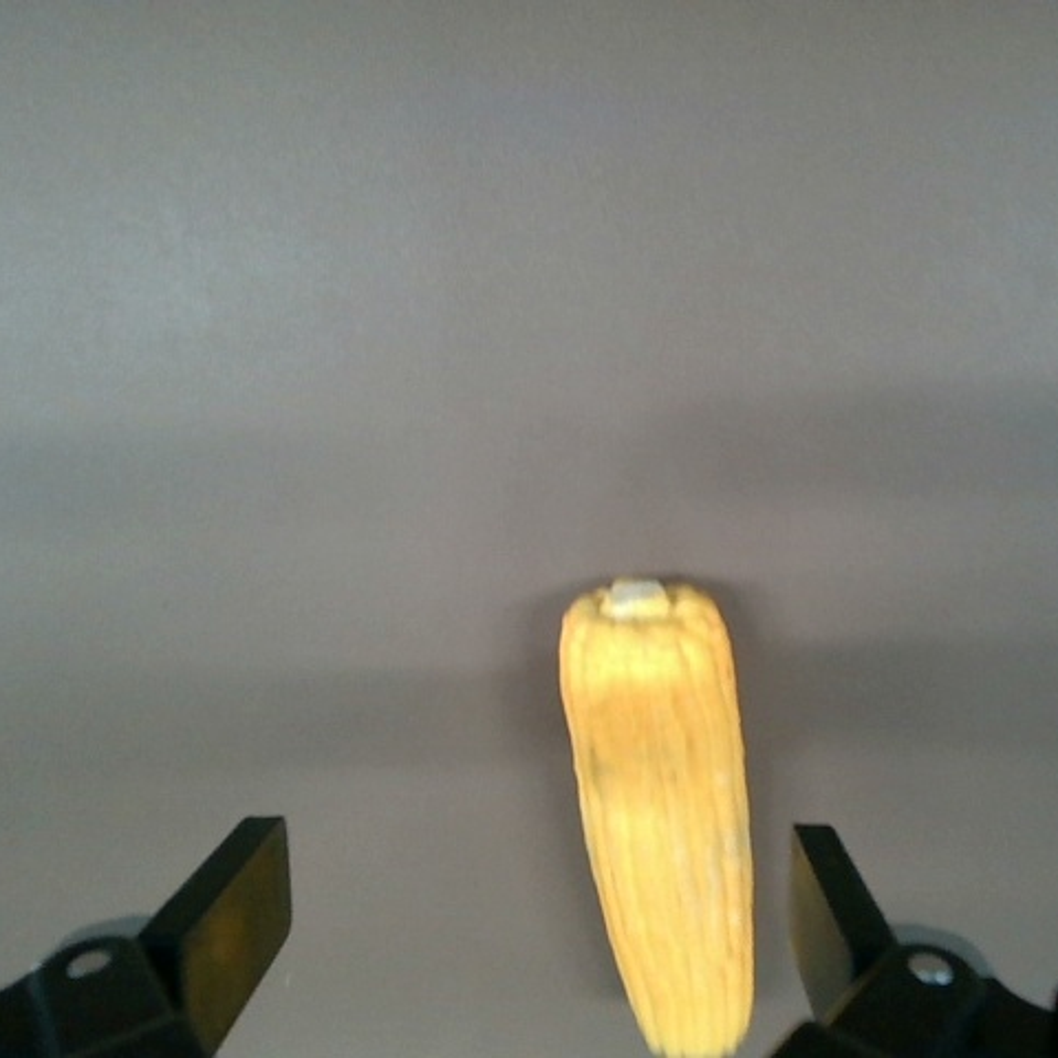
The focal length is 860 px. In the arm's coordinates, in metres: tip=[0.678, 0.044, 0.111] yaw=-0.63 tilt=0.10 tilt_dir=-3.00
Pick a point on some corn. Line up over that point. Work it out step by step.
Corn: pixel (644, 649)
Where the gripper would land: (579, 700)
Offset right in the image: about 0.018 m
Offset up in the image: about 0.016 m
Image right, in the arm's axes = (cos(yaw), sin(yaw)) = (cos(-0.63), sin(-0.63)) = (0.808, -0.589)
Image up, in the arm's axes = (-sin(yaw), cos(yaw)) = (0.589, 0.808)
Move = offset right * image right + offset up * image up = 0.018 * (0.808, -0.589) + 0.016 * (0.589, 0.808) = (0.024, 0.002) m
Goal = tip + move = (0.678, 0.044) + (0.024, 0.002) = (0.702, 0.046) m
Length of the move = sqrt(0.024^2 + 0.002^2) = 0.024 m
Lined up to begin with (within 0.02 m)? 0.024 >= 0.02, so no
